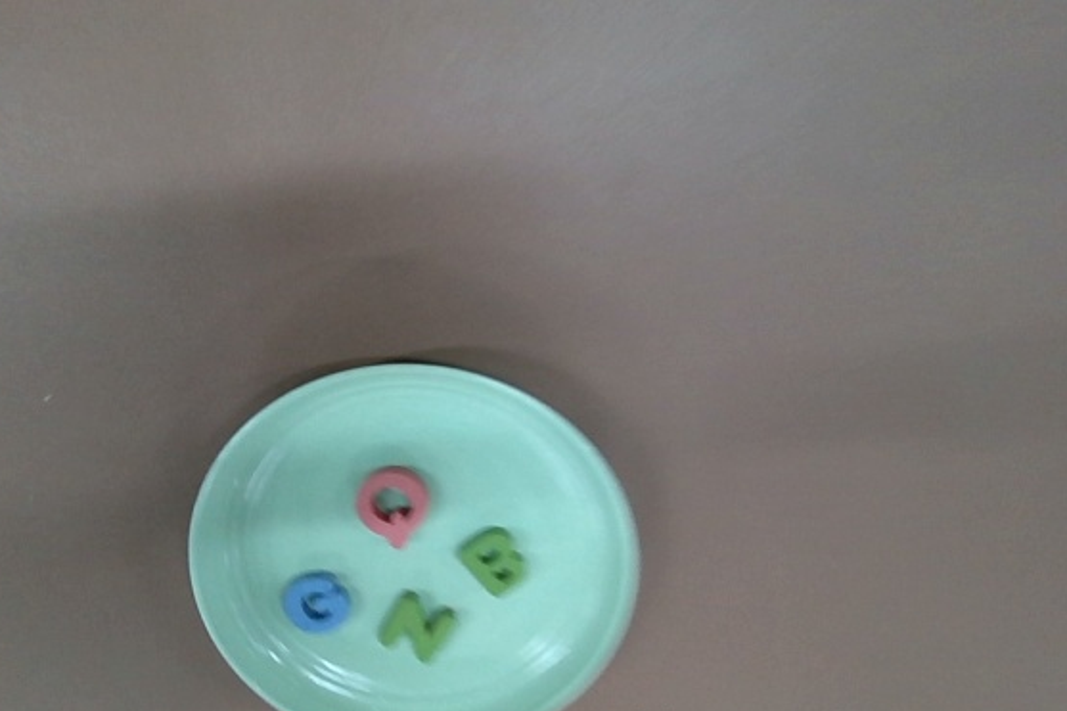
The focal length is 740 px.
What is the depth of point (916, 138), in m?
0.284
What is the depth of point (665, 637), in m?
0.375
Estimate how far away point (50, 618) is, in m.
0.375
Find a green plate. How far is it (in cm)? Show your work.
Pixel: (502, 462)
Edge pixels: (190, 558), (636, 558)
Size in pixels = 636 − 190 = 446 px
Physical size ≈ 19.8 cm
Distance from the camera = focal length × physical size / size in pixels = 740 × 19.8 / 446 = 32.9 cm
